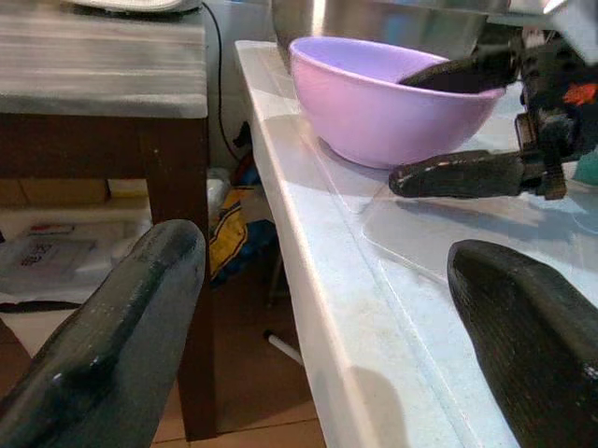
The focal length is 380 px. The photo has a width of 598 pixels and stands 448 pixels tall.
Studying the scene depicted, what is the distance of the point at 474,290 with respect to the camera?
86 mm

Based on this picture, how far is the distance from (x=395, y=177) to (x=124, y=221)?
83.1 cm

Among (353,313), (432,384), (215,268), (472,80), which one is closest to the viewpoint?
(432,384)

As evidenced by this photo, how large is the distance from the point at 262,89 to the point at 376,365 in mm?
339

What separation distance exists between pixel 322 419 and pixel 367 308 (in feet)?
0.153

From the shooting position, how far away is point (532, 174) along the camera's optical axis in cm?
19.0

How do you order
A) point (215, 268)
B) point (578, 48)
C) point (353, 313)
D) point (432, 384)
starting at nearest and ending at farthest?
1. point (432, 384)
2. point (353, 313)
3. point (578, 48)
4. point (215, 268)

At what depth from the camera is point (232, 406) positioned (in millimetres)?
846

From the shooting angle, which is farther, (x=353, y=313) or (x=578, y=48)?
(x=578, y=48)

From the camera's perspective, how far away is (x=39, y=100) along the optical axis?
12.03 inches

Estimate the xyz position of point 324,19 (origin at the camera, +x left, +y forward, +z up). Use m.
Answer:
(-0.020, 0.364, 0.201)

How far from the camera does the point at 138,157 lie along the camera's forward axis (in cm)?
36.6

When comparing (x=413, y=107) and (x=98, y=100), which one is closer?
(x=413, y=107)

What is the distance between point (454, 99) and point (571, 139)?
0.058 m

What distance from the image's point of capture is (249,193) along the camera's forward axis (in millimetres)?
783

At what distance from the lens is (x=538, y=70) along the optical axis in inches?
7.56

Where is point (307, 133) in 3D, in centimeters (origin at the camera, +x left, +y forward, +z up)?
(-0.3, 30.4, 7.3)

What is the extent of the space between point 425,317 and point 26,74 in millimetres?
395

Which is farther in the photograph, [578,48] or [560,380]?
[578,48]

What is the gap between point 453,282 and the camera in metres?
0.097

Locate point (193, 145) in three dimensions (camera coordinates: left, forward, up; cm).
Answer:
(10.9, 36.9, 7.8)

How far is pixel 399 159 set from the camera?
234 millimetres

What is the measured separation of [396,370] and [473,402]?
2.6cm
